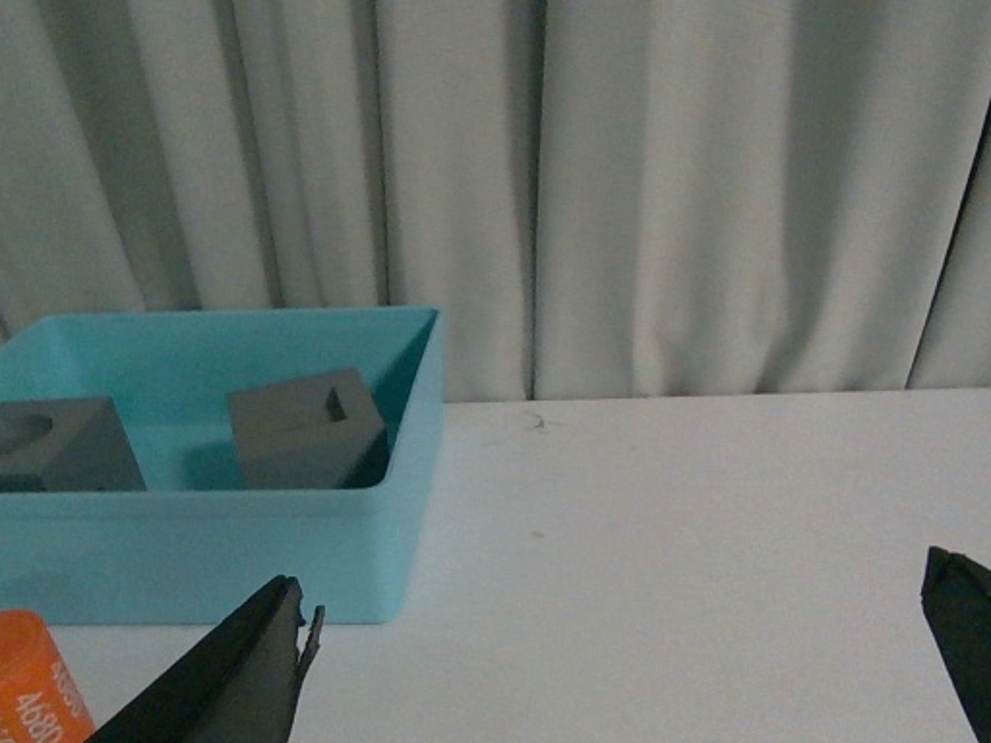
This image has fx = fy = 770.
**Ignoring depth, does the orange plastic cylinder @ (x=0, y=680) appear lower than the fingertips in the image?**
Yes.

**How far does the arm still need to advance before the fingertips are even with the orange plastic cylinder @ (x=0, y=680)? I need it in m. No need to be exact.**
Ignoring sideways offset, the orange plastic cylinder @ (x=0, y=680) is ahead of the fingertips along the gripper's pointing direction by 0.15 m.

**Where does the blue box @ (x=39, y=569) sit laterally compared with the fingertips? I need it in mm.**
The lateral move that lines the hand up with the blue box @ (x=39, y=569) is 274 mm left.

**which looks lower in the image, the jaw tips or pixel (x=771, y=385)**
In the image, the jaw tips appear lower than pixel (x=771, y=385).

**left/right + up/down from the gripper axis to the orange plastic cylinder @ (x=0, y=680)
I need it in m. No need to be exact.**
Aligning the claw with the orange plastic cylinder @ (x=0, y=680) in the gripper's frame takes 0.23 m left and 0.19 m down.

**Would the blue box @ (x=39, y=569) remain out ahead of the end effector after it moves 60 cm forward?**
No

